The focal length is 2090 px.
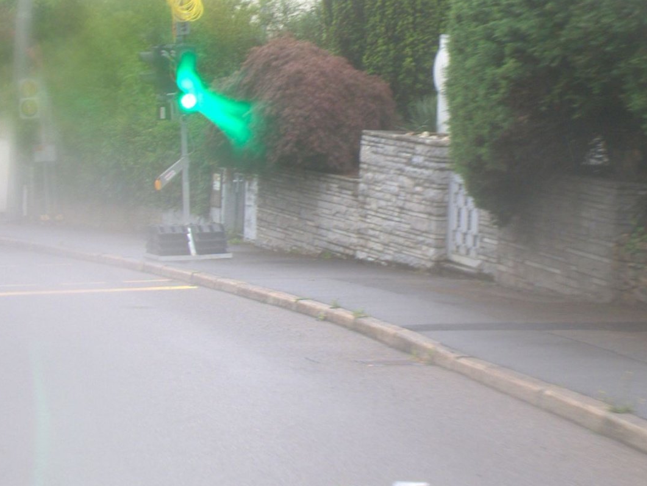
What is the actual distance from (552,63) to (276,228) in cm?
1208

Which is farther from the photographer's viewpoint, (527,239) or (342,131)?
(342,131)

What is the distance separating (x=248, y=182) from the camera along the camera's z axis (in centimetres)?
3328

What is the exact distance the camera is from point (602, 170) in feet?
74.1

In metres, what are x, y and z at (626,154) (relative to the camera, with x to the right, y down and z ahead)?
(2.99, -0.86, 20.81)

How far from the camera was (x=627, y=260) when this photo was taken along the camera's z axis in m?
19.8

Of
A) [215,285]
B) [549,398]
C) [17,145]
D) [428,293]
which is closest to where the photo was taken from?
[549,398]

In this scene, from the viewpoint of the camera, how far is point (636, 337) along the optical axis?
17014 mm

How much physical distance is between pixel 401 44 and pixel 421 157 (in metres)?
4.39

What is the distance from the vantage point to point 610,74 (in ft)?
61.1

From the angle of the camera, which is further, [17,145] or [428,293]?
[17,145]

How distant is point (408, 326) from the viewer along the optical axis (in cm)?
1798

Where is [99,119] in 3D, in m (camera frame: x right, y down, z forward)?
(-4.26, -2.33, 39.63)

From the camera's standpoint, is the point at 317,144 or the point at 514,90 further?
the point at 317,144

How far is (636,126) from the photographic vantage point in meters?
20.6

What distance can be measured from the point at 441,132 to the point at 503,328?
37.4 ft

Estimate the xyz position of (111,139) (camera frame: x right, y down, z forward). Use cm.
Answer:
(-395, -192, 3884)

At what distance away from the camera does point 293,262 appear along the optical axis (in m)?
27.4

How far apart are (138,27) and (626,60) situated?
22.4m

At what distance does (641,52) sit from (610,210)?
85.1 inches

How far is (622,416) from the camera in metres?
11.7

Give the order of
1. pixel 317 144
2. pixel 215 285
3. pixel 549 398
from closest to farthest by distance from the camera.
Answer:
pixel 549 398
pixel 215 285
pixel 317 144

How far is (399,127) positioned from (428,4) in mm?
1811
